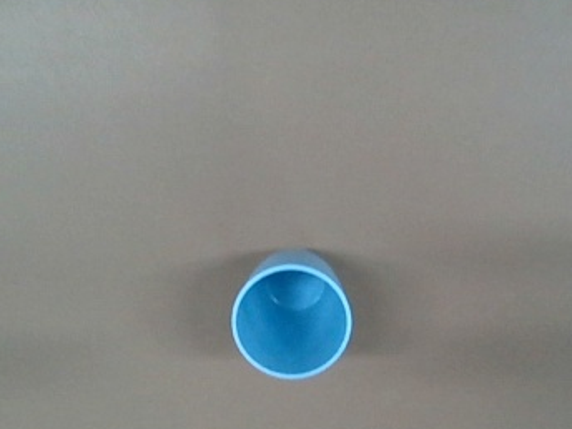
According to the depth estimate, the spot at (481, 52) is 48.7 centimetres from the camera.
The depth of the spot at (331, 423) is 54.4 centimetres.
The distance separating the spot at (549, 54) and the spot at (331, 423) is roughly 34.7 centimetres.
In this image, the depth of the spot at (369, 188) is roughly 50.8 centimetres.
